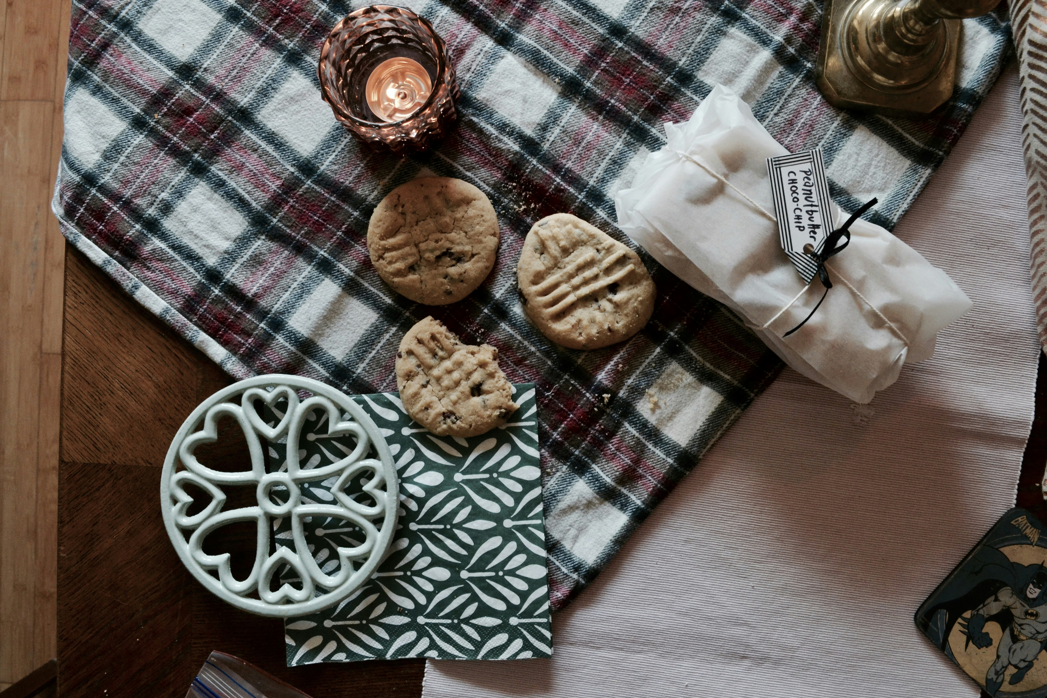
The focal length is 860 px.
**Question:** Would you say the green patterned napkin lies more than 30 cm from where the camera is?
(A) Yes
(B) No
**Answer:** (A)

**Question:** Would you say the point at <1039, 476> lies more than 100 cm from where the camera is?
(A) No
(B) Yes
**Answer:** (A)

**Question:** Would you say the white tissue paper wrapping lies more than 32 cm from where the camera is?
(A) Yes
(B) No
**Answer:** (A)

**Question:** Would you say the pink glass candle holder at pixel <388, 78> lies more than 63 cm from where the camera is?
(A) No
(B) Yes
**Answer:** (A)

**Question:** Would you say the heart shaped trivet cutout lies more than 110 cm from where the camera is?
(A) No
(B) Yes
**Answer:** (A)

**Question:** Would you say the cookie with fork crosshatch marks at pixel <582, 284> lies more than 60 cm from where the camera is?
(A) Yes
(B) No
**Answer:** (B)

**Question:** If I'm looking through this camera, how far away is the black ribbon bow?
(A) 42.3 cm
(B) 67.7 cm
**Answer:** (A)

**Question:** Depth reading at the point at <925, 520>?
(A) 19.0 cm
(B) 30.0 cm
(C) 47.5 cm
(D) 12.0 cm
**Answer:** (C)

